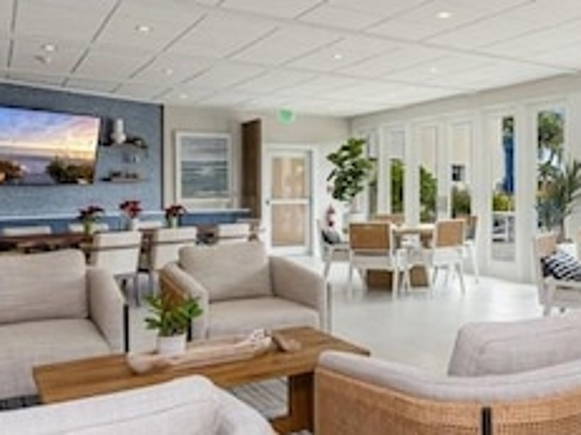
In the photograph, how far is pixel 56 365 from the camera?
11.6ft

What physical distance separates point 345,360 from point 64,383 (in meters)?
1.54

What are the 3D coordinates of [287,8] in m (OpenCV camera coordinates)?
(0.04, -1.66, 5.24)

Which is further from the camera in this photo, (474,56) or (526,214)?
(526,214)

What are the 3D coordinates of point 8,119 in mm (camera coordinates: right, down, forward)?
(-3420, -1303, 9553)

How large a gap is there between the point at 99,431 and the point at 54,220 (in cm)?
885

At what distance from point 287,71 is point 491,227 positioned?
358 cm

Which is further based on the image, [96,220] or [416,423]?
[96,220]

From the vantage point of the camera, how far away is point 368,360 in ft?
6.85

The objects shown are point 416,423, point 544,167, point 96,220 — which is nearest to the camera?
point 416,423

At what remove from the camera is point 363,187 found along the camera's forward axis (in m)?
11.5

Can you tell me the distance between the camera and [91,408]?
4.72 feet

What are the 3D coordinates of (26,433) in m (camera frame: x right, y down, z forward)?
(-0.45, 0.39, 1.36)

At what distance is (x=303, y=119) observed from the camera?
12447 mm

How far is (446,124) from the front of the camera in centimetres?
993

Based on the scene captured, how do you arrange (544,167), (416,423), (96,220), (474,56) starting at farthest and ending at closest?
(96,220), (544,167), (474,56), (416,423)

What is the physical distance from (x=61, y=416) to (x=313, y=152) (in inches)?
447

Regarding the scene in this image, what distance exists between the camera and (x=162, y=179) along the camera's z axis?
1136cm

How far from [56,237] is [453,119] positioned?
552 centimetres

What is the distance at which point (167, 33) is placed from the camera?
20.9 feet

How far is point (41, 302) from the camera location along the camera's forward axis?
4473 millimetres

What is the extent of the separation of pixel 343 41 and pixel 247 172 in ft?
18.7
